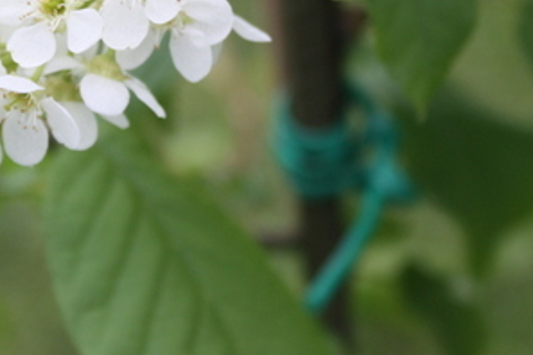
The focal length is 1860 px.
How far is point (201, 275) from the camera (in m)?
0.351
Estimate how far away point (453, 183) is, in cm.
48.2
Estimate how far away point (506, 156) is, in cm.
48.2
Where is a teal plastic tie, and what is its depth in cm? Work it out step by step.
Position in the image: (374, 199)
Edges: (320, 312), (390, 115)
Span in the image = √((390 − 320)² + (312 − 115)²) = 209 px
True span ≈ 5.0 cm
Depth = focal length × true span / span in the image = 1860 × 5.0 / 209 = 44.5 cm
